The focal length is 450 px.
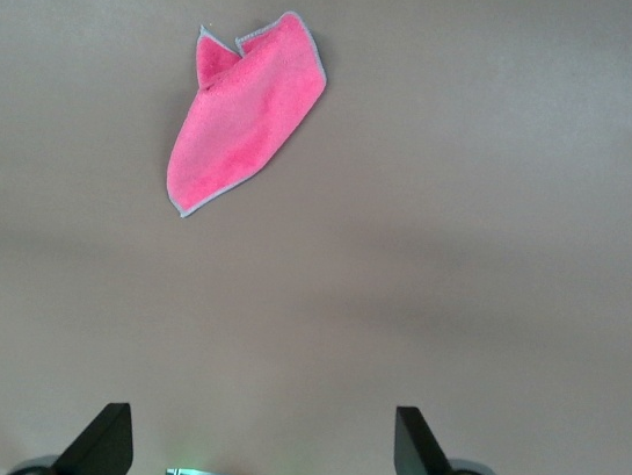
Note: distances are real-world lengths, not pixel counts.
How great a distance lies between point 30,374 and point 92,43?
0.46m

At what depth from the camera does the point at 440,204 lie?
1.937 ft

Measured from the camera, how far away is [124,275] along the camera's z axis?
0.59 m

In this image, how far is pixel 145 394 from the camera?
2.108 ft

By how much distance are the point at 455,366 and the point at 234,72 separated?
503 mm

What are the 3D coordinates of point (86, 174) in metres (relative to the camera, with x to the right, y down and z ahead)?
(-0.285, -0.078, 0.546)

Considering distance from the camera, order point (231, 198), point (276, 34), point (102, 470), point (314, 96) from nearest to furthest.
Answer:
point (102, 470), point (276, 34), point (314, 96), point (231, 198)

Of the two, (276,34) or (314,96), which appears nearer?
(276,34)

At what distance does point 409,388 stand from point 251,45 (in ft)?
1.70

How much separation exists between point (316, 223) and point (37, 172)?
1.157ft

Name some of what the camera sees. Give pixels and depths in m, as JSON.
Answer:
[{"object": "towel", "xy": [242, 115], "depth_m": 0.504}]

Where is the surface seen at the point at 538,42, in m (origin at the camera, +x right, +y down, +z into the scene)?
(0.261, -0.229, 0.541)

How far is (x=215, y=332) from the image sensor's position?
0.62 m

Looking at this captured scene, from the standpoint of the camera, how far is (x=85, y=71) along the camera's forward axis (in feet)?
1.68

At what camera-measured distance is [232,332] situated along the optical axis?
623mm

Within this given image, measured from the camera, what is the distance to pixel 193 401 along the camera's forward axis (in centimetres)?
65.1

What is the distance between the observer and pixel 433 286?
62.3cm

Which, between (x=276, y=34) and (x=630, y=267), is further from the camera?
(x=630, y=267)
